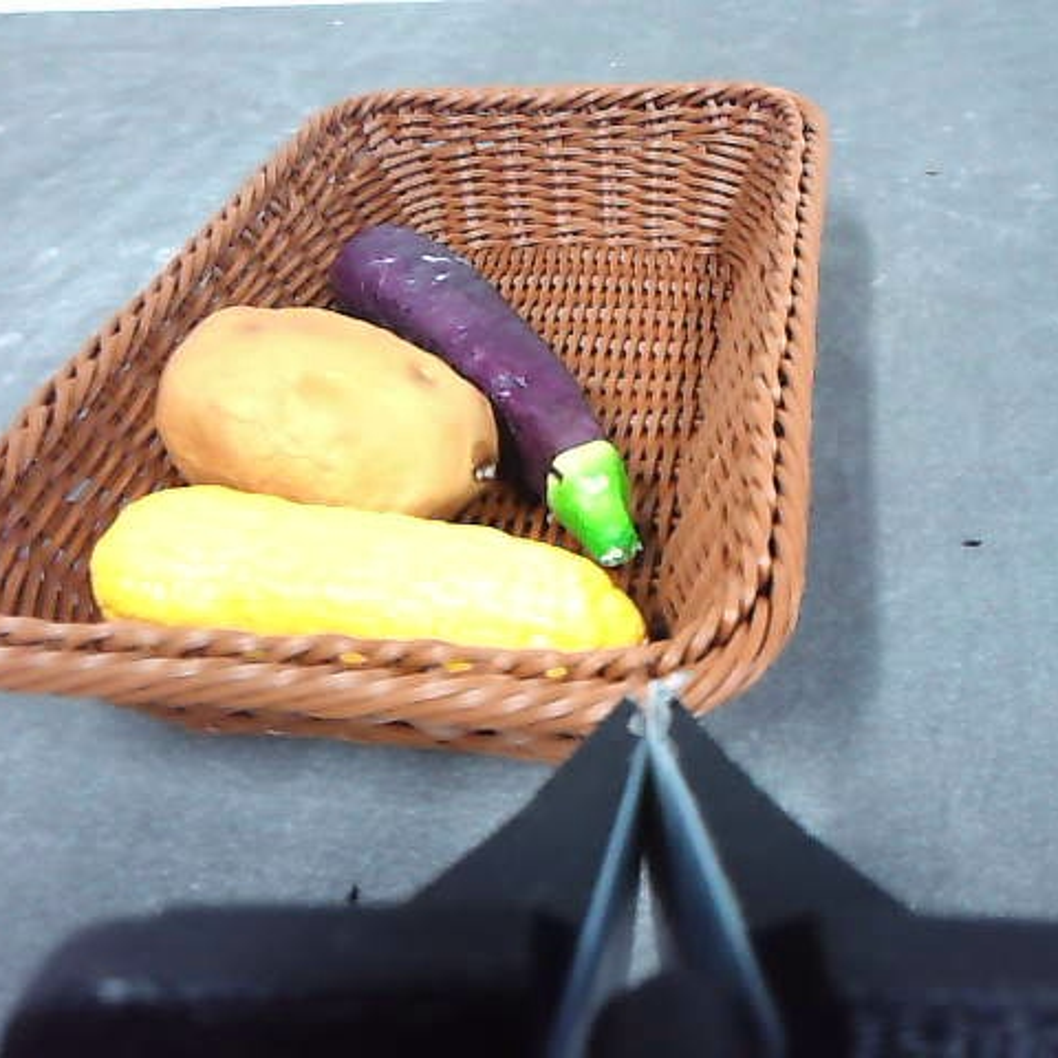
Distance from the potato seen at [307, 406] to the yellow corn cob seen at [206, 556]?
Somewhere around 4.3 centimeters.
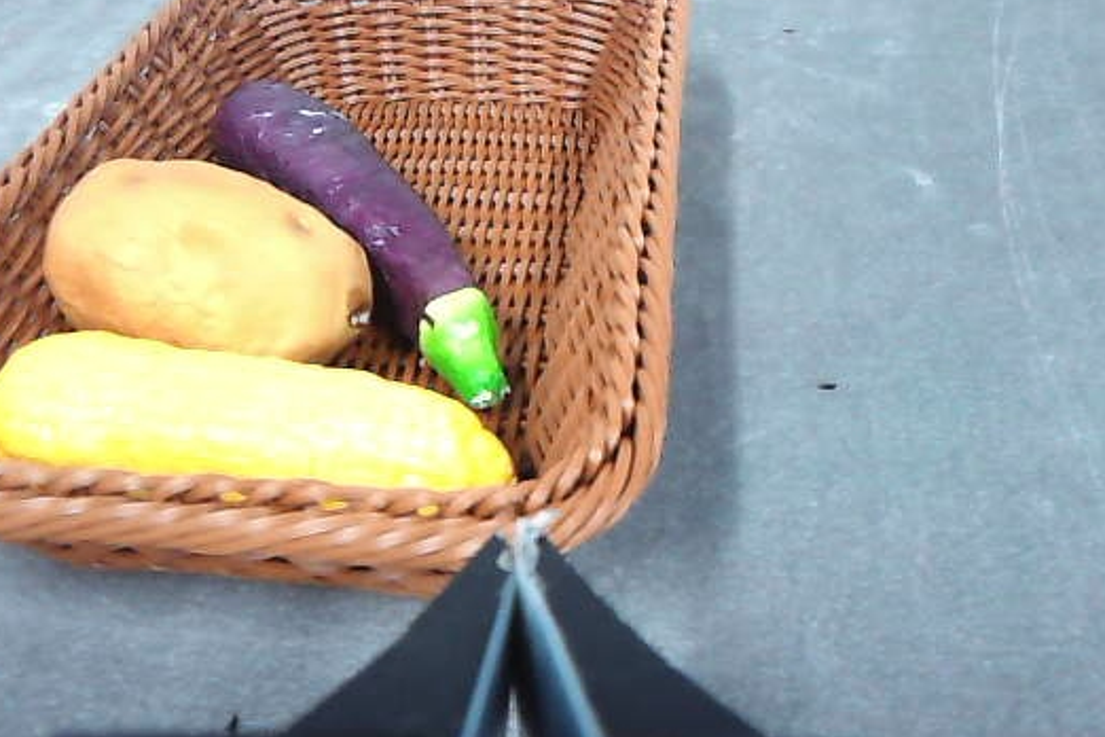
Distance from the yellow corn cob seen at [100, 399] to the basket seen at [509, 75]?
Somewhere around 23.3 centimeters.
